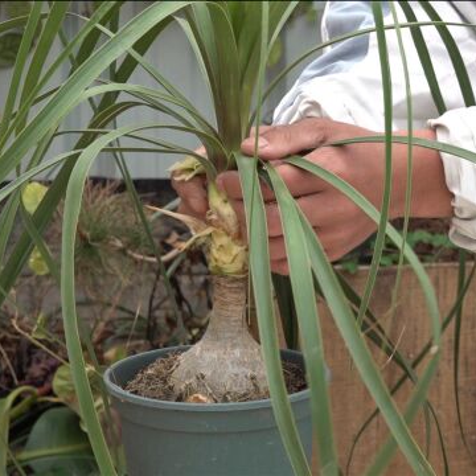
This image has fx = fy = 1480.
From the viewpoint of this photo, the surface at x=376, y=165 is 109.7 centimetres away.
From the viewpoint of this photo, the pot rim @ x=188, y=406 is 98.9 centimetres away.
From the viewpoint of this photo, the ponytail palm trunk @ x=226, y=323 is 109.1 centimetres away.
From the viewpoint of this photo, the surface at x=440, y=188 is 112.5 centimetres away.
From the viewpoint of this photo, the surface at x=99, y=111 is 105.5 centimetres away.
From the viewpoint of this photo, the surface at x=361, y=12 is 143.8 centimetres away.
